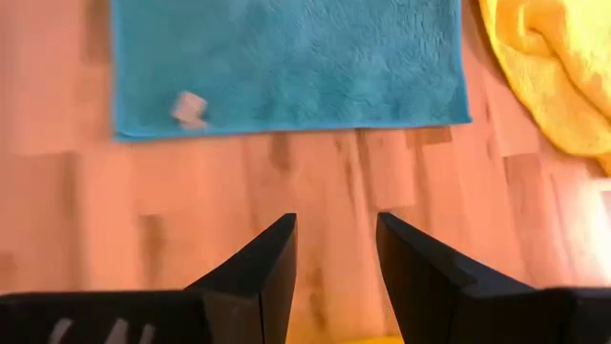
Question: What is the position of the small white tag in inches, measured from the camera along the axes x right, y up, z backward?
Answer: (-3.8, 2.1, -9.8)

